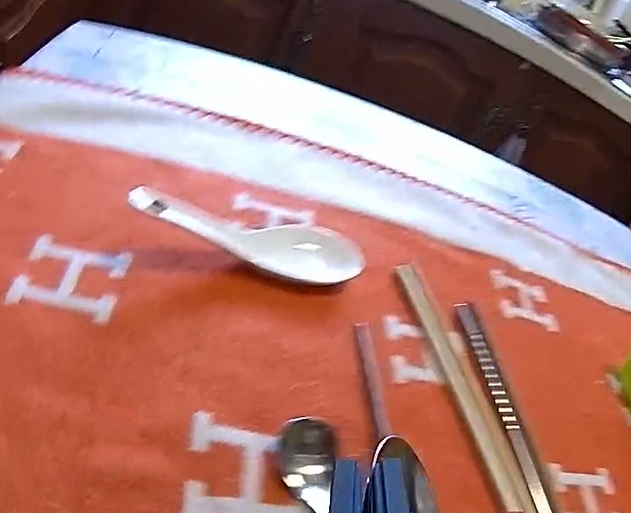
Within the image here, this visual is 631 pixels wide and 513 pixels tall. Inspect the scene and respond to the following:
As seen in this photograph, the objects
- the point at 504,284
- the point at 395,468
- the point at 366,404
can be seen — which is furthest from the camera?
the point at 504,284

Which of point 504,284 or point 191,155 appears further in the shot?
point 504,284

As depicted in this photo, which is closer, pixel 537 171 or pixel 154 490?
pixel 154 490

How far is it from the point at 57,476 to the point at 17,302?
7.7cm

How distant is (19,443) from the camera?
15.3 cm

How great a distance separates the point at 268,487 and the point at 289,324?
0.083 meters

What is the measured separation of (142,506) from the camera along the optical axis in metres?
0.154

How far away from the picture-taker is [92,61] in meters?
0.380

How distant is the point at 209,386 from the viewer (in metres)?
0.201

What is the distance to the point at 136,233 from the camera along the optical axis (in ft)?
0.820

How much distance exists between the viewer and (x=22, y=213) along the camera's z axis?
0.230 m

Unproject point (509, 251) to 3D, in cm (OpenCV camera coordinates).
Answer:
(14.4, -0.6, 38.7)

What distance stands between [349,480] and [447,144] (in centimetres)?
45.8

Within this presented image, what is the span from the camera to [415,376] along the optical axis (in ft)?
0.815

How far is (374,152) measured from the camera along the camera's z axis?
42.5 centimetres

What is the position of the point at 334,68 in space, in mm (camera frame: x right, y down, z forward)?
(27, -304, 837)

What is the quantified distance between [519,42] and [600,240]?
44.6 centimetres

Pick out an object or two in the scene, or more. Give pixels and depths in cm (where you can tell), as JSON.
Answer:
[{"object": "white spoon", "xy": [289, 252], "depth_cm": 26.9}, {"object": "steel spoon", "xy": [419, 481]}]
